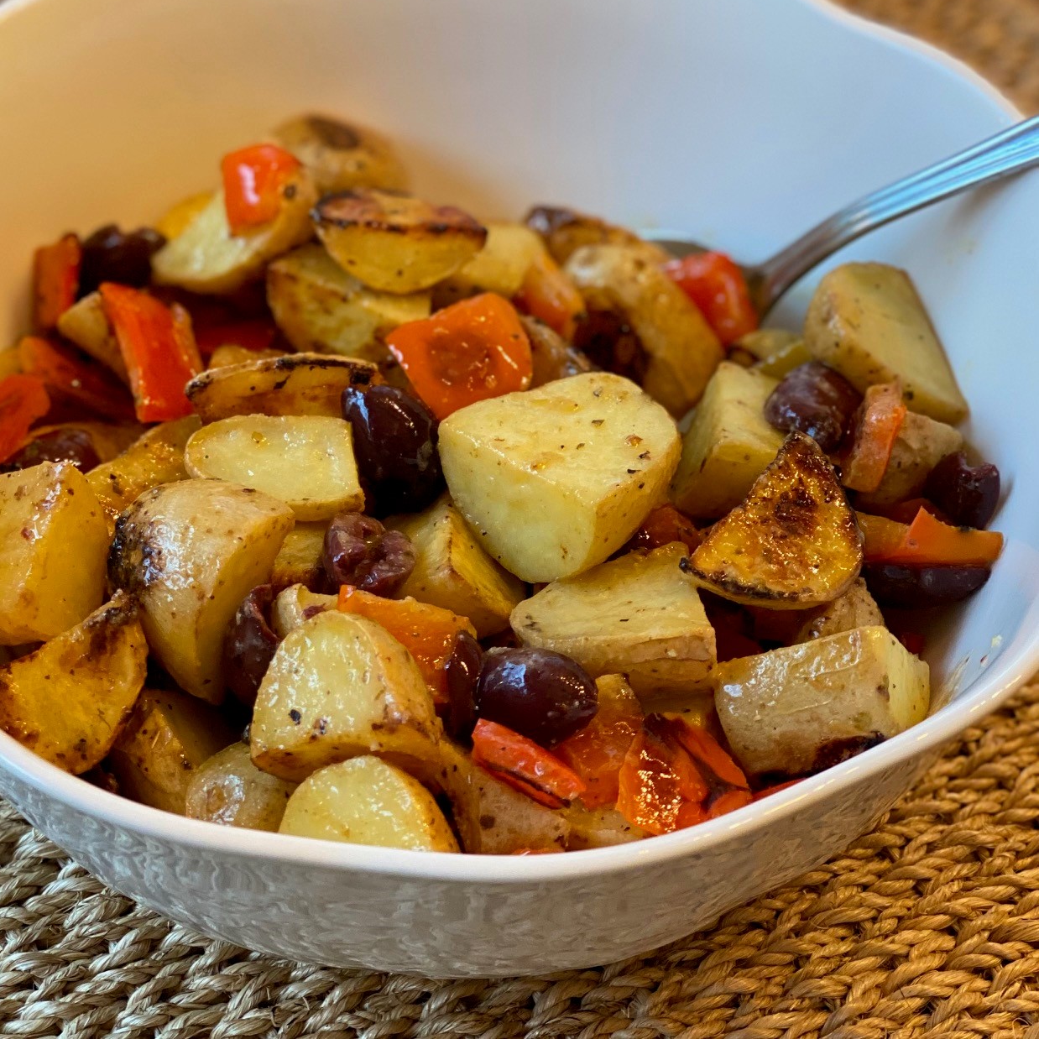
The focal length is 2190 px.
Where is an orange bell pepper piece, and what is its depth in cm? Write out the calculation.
Pixel: (464, 353)
Edges: (399, 364), (529, 342)
Size in the image = sqrt((529 - 399)**2 + (364 - 342)**2) = 132 px
True size ~ 2.4 cm
Distance from the camera = focal length * true size / size in the image = 2190 * 2.4 / 132 = 39.8 cm
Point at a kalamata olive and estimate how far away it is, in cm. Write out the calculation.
Pixel: (394, 447)
Edges: (373, 385), (415, 510)
Size in the image = sqrt((415 - 373)**2 + (510 - 385)**2) = 132 px
True size ~ 2.3 cm
Distance from the camera = focal length * true size / size in the image = 2190 * 2.3 / 132 = 38.2 cm
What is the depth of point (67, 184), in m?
0.445
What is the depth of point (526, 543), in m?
0.369
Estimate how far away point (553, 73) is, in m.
0.476
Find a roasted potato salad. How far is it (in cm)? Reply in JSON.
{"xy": [443, 519], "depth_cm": 37.5}
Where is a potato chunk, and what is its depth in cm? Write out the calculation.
Pixel: (559, 471)
Edges: (456, 502), (676, 437)
Size in the image = sqrt((676 - 456)**2 + (502 - 437)**2) = 229 px
True size ~ 3.9 cm
Distance from the camera = focal length * true size / size in the image = 2190 * 3.9 / 229 = 37.3 cm
